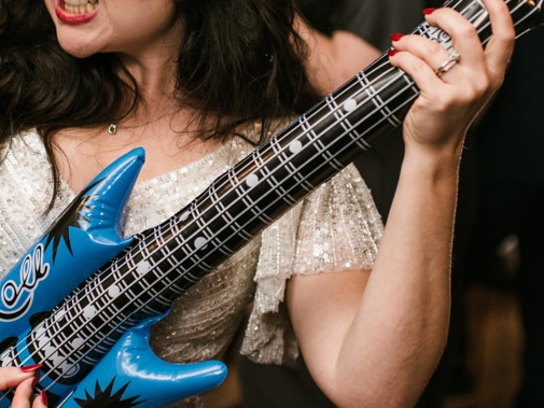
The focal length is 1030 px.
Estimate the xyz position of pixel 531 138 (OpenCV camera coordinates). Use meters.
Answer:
(0.51, -0.13, 2.04)

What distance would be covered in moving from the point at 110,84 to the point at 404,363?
469mm

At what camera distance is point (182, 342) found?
1145mm

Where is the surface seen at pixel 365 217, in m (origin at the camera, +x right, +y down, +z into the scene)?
(0.10, 0.01, 1.15)

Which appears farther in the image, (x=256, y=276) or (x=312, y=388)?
(x=312, y=388)

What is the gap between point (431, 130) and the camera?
2.73ft

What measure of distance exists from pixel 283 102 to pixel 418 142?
37 cm

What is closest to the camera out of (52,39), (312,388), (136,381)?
(136,381)

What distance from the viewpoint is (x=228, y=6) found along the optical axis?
1158 millimetres

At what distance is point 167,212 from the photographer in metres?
1.11

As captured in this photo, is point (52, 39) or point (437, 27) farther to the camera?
point (52, 39)

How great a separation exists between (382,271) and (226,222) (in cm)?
15

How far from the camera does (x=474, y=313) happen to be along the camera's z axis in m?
3.46

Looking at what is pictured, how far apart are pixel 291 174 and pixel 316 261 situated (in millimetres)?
217

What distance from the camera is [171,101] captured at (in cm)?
119

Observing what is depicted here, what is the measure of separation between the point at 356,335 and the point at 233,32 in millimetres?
383

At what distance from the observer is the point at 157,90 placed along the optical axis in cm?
119

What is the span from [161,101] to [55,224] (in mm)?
230

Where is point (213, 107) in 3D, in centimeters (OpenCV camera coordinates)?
(-7, -11, 116)

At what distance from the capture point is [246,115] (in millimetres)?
1167

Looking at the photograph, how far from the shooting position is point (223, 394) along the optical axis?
9.61 feet

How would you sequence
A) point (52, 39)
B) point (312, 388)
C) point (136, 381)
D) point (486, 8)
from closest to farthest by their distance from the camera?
point (486, 8) → point (136, 381) → point (52, 39) → point (312, 388)

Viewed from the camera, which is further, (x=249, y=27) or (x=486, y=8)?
(x=249, y=27)
